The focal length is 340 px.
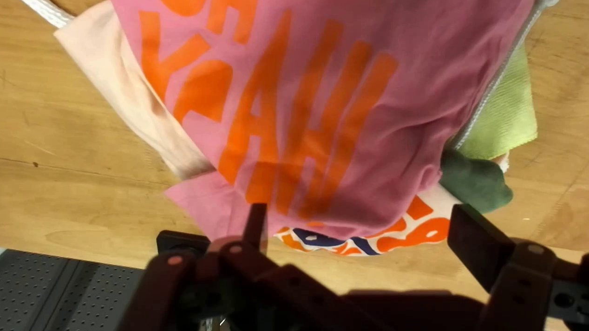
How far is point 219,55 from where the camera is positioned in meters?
0.198

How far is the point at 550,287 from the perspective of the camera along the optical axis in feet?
0.293

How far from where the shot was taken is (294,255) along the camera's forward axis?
0.405 m

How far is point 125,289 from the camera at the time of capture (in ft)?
3.407

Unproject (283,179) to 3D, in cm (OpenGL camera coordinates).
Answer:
(-0.7, -0.9, -21.0)

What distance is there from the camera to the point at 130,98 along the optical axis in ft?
0.944

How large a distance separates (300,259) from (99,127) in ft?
0.845

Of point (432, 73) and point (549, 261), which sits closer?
point (549, 261)

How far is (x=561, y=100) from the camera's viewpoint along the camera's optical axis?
271 millimetres

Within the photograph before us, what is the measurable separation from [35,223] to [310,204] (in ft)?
1.270

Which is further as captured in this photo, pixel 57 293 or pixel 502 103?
pixel 57 293

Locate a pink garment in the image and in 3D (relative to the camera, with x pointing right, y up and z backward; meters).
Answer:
(312, 115), at (0.011, 0.029, -0.195)

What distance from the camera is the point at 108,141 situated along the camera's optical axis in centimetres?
33.4

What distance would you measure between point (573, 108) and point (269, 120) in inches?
9.83

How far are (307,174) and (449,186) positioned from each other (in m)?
0.082

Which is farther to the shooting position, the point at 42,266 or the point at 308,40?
the point at 42,266

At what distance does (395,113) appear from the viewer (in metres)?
0.185

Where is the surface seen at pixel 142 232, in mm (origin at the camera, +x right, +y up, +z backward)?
(-181, -80, -407)
